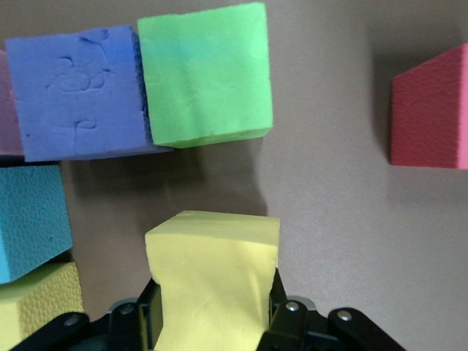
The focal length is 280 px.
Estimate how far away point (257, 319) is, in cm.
13.3
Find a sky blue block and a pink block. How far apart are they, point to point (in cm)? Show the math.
Sky blue block: pixel (34, 224), depth ≈ 16.5 cm
Pink block: pixel (429, 94), depth ≈ 15.6 cm
Offset in the image plane ≈ 23.8 cm
Depth offset = 16.5 − 15.6 = 0.9 cm
Straight-line distance = √(offset in the image plane² + depth offset²) = √(23.8² + 0.9²) = 23.8 cm
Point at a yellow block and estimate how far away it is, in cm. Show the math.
Position in the image: (213, 261)
Opposite edges: (156, 281), (272, 281)
Apparent size = 272 − 156 = 116 px
True size ≈ 5.6 cm
Distance = focal length × true size / apparent size = 280 × 5.6 / 116 = 13.5 cm
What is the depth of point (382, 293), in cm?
20.3
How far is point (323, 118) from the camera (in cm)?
19.5
